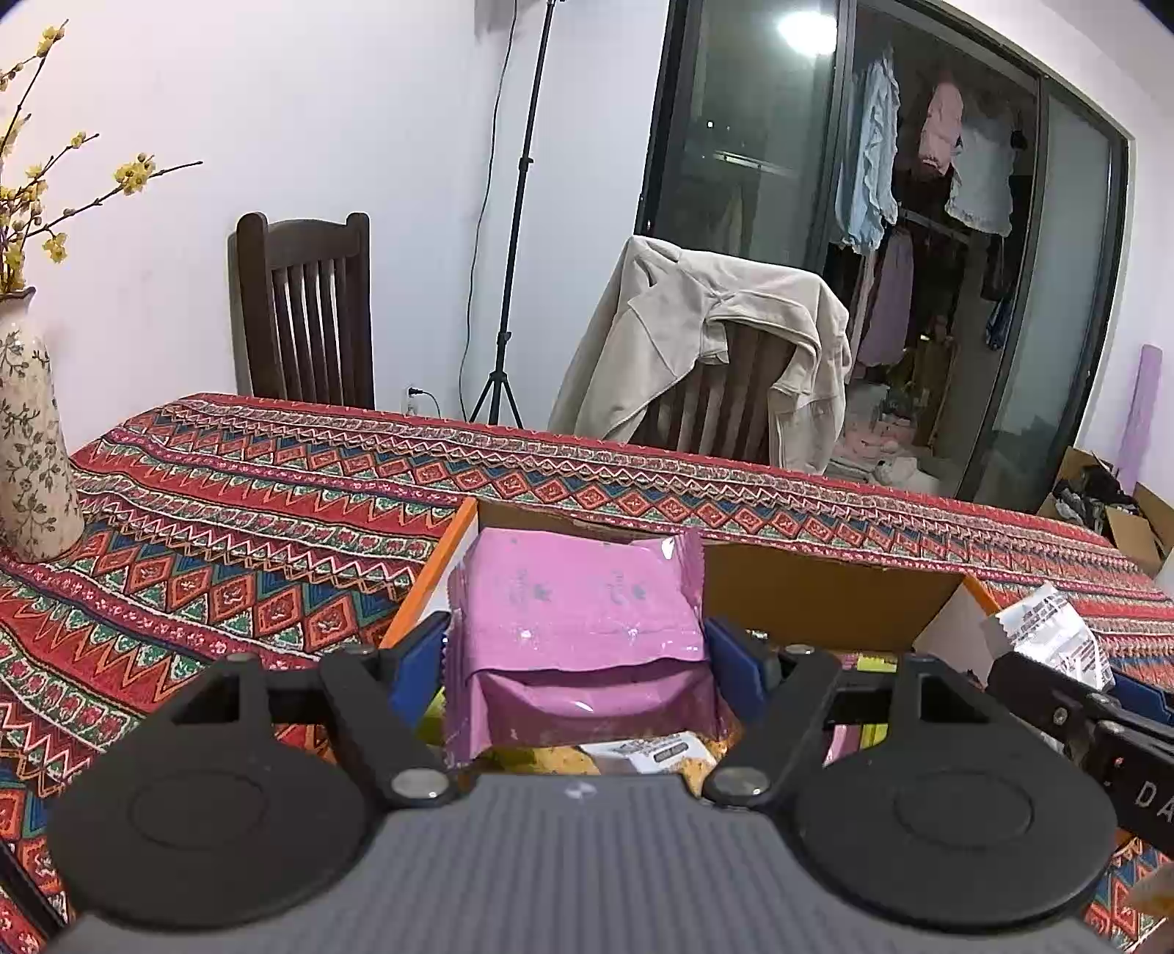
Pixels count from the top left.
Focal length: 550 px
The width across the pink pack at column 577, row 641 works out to 64 mm.
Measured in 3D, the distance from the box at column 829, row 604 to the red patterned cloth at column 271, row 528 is 382 mm.
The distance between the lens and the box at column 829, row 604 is 307 mm.
